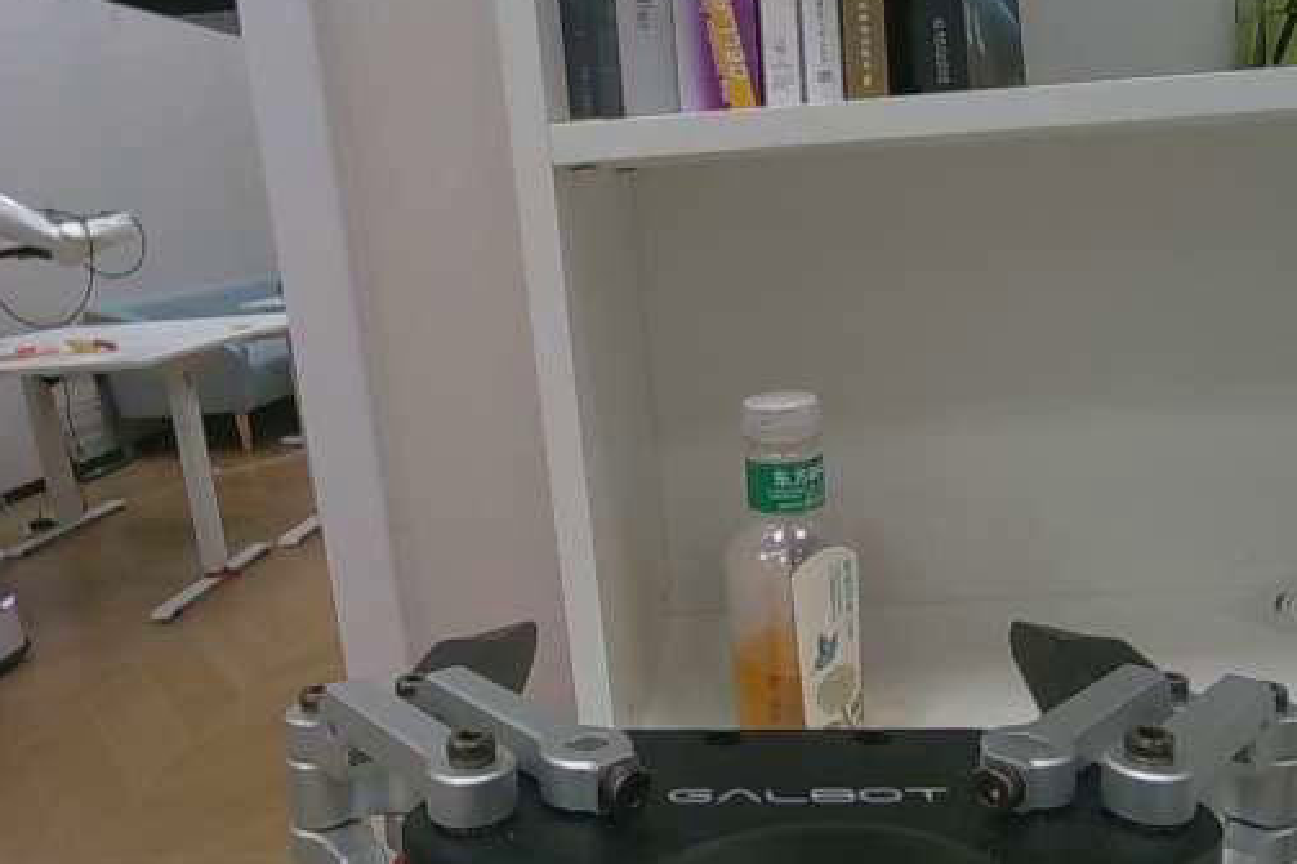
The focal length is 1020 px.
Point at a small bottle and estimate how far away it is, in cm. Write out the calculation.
Pixel: (790, 581)
Endpoints: (725, 563), (854, 557)
Apparent span = sqrt((854 - 725)^2 + (563 - 557)^2) = 129 px
Physical span ≈ 6.8 cm
Depth = focal length * physical span / apparent span = 1020 * 6.8 / 129 = 53.8 cm
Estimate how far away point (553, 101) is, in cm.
47.2
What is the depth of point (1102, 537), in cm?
73.2
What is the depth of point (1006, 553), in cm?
73.9
